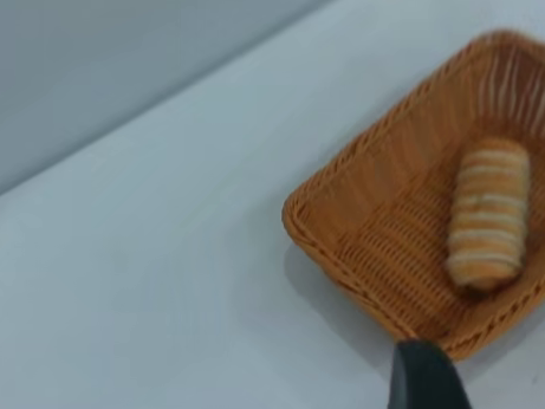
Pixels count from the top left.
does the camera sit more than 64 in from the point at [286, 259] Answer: No.
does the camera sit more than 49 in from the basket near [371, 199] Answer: No.
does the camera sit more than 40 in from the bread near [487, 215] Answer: No.
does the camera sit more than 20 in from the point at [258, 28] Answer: Yes.
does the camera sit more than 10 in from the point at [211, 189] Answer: Yes.
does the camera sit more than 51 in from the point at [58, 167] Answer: No.
